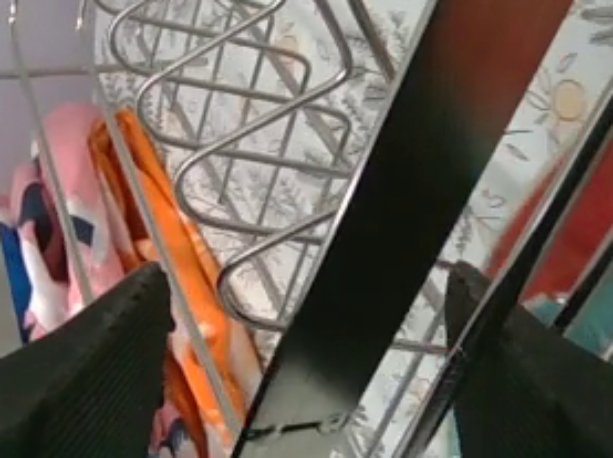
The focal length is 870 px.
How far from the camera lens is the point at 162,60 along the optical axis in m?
0.43

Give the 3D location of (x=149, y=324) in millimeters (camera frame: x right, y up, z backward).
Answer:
(-24, -15, -136)

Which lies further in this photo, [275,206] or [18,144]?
[18,144]

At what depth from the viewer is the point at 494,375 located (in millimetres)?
113

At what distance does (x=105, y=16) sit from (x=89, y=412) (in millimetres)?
439

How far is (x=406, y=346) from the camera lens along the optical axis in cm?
26.6

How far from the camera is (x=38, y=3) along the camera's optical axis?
542 millimetres

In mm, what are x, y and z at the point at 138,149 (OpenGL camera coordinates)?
(-88, 42, -453)

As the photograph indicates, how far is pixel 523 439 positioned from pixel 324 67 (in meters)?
0.23

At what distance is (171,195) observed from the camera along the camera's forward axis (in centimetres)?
42.8

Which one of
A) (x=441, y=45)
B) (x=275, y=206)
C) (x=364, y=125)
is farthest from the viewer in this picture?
(x=275, y=206)

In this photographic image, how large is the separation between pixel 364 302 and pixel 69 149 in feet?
1.22

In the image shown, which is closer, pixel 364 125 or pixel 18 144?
pixel 364 125

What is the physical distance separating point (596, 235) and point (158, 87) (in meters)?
0.30

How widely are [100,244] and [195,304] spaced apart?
0.194ft

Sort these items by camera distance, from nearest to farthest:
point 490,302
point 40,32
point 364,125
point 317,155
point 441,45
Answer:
point 441,45 → point 490,302 → point 364,125 → point 317,155 → point 40,32

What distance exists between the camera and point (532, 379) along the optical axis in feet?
0.31

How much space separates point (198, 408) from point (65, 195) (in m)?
0.13

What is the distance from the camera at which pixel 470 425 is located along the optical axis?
0.13m

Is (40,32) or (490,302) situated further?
(40,32)

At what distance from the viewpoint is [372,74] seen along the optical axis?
0.29 meters

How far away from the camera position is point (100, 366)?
0.350 feet

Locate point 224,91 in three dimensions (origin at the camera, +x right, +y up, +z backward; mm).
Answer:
(-35, 58, -367)
